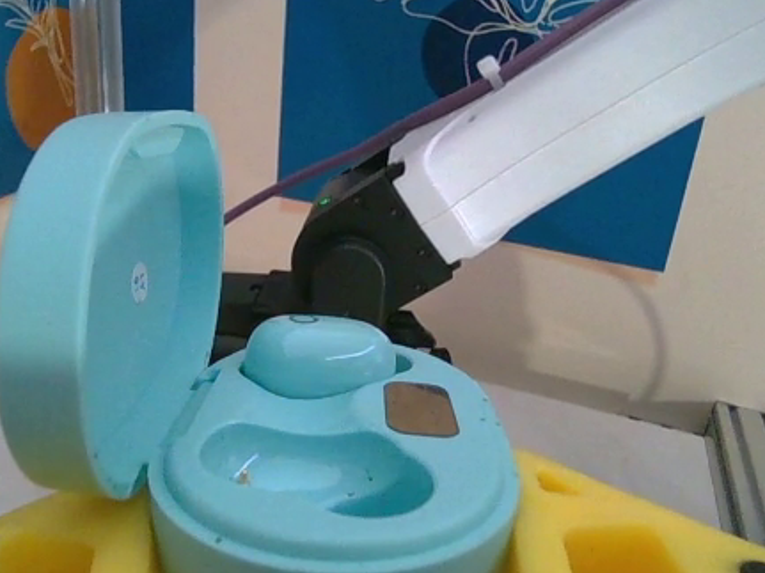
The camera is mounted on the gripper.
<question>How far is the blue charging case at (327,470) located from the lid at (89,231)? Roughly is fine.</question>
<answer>4 centimetres</answer>
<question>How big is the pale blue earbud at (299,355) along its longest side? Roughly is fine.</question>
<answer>2 centimetres</answer>
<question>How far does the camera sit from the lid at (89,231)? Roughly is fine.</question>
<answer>7 centimetres</answer>
